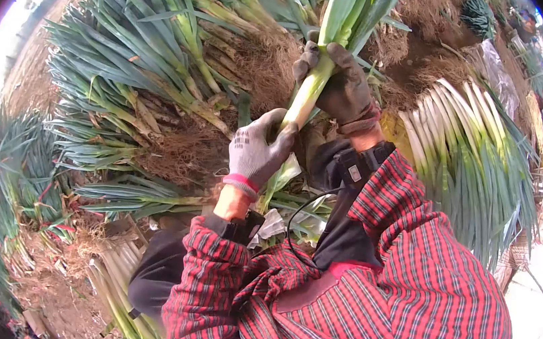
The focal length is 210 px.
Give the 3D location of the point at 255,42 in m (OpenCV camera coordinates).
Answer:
(-0.050, -0.390, 0.543)

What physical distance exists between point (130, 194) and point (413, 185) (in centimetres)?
96.6

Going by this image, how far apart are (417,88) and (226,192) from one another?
93.8 centimetres

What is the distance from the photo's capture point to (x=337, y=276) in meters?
0.27

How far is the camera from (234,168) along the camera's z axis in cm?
29.7

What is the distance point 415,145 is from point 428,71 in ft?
1.19

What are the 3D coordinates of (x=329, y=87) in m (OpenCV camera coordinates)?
(0.089, -0.129, 0.297)

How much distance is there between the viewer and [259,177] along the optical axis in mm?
281

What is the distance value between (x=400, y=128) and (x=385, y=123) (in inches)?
3.08

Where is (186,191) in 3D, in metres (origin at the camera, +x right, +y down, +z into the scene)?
(-0.329, 0.082, 0.753)

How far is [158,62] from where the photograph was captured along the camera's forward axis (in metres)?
0.53

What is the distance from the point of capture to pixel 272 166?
0.921 feet

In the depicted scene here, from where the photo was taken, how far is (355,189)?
304 mm

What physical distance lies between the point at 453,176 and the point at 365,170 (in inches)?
28.39

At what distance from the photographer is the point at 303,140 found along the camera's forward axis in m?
0.80

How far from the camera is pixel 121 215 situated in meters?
0.79

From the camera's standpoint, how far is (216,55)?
610 millimetres
